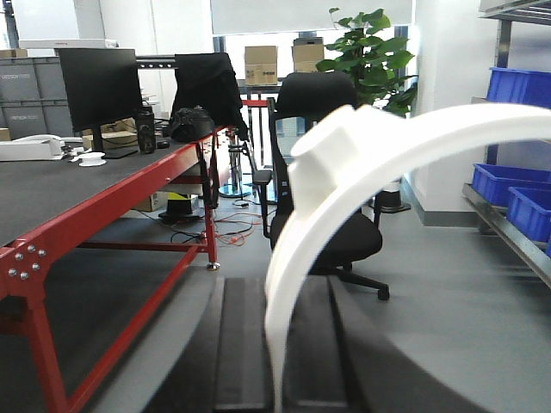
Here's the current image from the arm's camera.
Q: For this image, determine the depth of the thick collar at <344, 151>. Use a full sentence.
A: The z-distance from the camera to the thick collar at <344, 151> is 0.09 meters.
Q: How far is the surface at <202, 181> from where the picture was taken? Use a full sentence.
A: The photo places the surface at <202, 181> at a depth of 2.20 meters.
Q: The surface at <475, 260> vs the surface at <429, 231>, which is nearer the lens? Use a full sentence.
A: Between the surface at <475, 260> and the surface at <429, 231>, the lens is nearest to the surface at <475, 260>.
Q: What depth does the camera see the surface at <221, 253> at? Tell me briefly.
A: The depth of the surface at <221, 253> is 2.62 meters.
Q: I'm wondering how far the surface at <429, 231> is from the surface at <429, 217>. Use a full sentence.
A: The real-world distance between the surface at <429, 217> and the surface at <429, 231> is approximately 0.11 meters.
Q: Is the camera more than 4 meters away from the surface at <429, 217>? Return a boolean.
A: False
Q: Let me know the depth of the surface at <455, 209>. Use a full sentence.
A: From the lens, the surface at <455, 209> is about 2.75 meters away.
